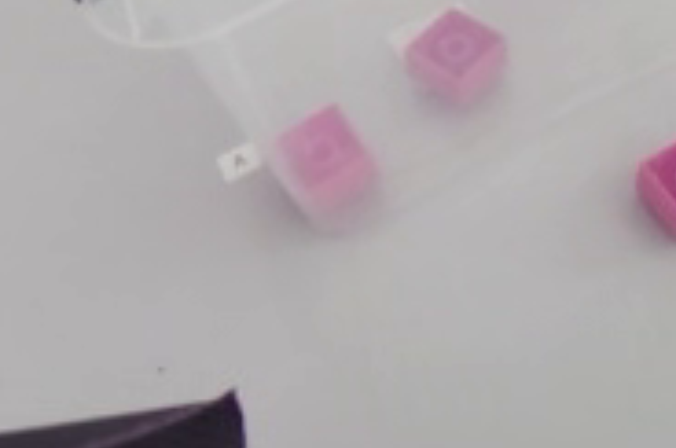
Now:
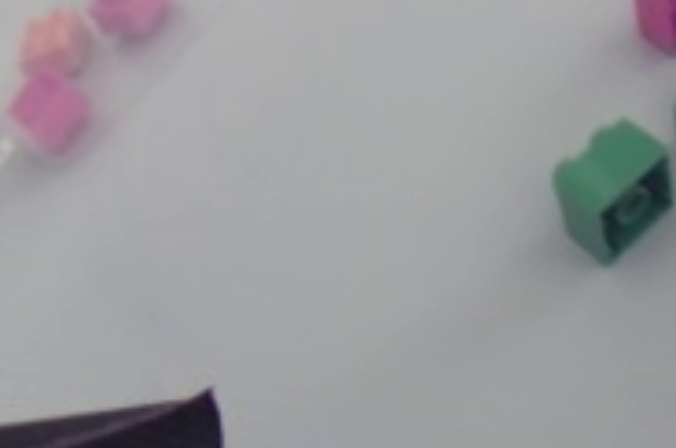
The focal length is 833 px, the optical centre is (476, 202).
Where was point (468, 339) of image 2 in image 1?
out of view
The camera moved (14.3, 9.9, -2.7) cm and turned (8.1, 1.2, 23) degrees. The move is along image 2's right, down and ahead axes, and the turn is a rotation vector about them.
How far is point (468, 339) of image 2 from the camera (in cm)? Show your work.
Match in image 1: out of view, so can't triangulate
Depth ≈ 25.9 cm
